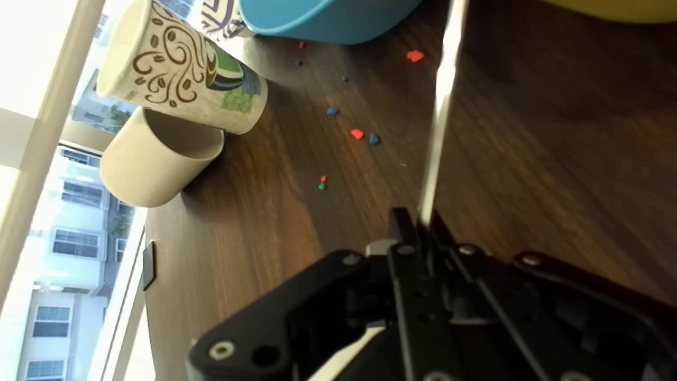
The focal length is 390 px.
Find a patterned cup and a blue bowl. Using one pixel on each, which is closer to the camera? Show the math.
Patterned cup: pixel (167, 72), depth ≈ 27.7 cm
Blue bowl: pixel (339, 21), depth ≈ 22.4 cm
Compare the depths: 22.4 < 27.7
Answer: blue bowl
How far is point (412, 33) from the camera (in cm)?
24.2
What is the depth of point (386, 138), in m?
0.233
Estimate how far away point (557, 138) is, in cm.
16.6
